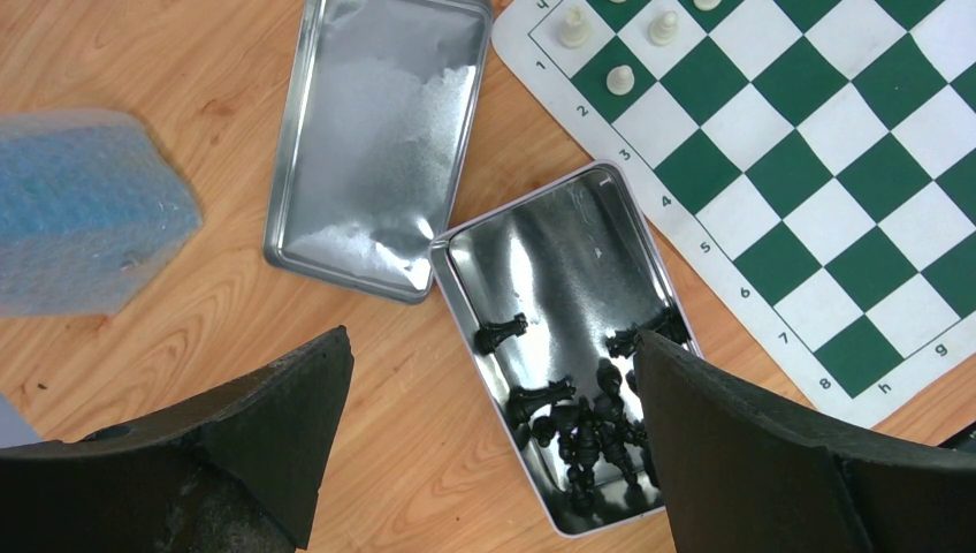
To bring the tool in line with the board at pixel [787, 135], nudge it right.
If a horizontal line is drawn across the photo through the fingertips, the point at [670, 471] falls below it.
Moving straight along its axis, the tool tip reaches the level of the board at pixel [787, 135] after 166 mm.
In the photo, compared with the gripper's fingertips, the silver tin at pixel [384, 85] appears higher.
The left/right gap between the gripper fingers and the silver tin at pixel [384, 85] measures 70 mm to the left.
